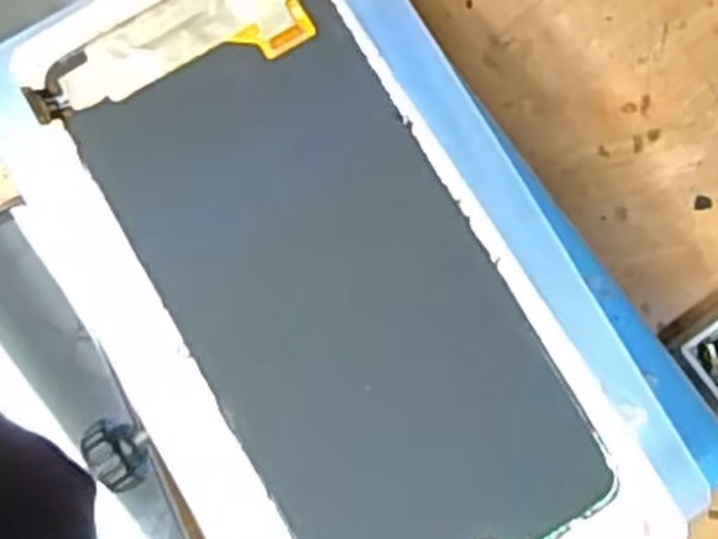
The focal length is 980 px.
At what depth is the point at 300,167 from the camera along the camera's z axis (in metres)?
0.245

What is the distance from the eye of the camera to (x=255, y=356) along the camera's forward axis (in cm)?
24.0

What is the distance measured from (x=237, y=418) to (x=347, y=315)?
0.114 ft

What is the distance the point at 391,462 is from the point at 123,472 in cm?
6.8

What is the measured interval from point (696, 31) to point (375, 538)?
0.247 meters

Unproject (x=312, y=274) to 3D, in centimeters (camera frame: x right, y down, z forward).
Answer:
(-1.1, 0.1, 24.2)

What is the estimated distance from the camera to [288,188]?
24.4 cm

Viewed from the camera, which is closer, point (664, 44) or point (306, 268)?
point (306, 268)

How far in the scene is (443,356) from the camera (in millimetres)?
236

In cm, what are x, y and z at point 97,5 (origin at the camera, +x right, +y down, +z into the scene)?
(-6.6, -6.8, 25.4)

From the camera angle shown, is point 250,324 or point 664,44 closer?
point 250,324

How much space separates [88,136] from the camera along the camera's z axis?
0.250 m

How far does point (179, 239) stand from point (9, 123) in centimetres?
5.7

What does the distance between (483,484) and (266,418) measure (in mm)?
53

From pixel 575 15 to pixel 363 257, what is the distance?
0.621 feet

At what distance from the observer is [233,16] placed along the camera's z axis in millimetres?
248

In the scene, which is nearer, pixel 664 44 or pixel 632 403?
pixel 632 403

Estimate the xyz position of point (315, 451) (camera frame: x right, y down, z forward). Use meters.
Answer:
(-0.010, 0.042, 0.236)

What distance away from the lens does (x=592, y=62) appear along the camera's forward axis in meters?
0.377

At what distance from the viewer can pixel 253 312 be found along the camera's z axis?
0.242m

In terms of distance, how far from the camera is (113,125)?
249 millimetres
